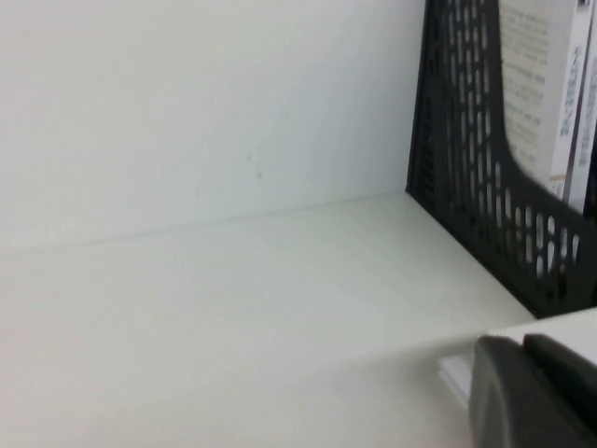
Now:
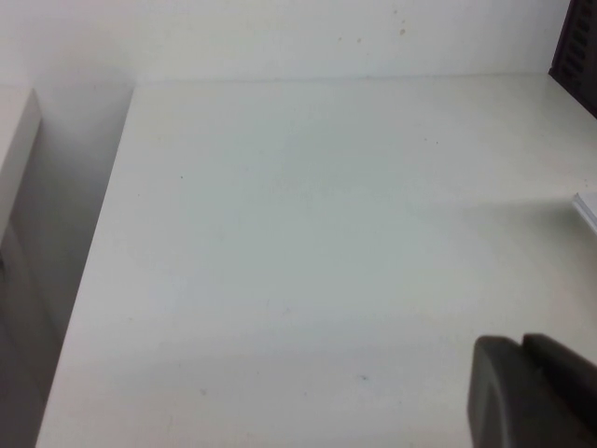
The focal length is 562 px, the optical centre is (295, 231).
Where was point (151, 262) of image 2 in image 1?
out of view
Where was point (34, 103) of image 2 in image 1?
out of view
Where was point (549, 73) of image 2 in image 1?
[406, 190]
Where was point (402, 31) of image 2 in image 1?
[259, 174]
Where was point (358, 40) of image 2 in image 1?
[218, 188]
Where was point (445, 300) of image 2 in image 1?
out of view
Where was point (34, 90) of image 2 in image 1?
out of view
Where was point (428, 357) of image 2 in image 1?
out of view
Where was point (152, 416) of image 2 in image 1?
out of view
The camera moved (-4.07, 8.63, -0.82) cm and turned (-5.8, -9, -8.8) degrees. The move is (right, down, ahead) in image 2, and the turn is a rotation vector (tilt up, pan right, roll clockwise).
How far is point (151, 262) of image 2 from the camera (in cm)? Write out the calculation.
In image 1: out of view, so can't triangulate
Depth by eye ≈ 37.2 cm
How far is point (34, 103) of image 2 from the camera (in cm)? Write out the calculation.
In image 1: out of view, so can't triangulate
Depth by eye ≈ 57.5 cm
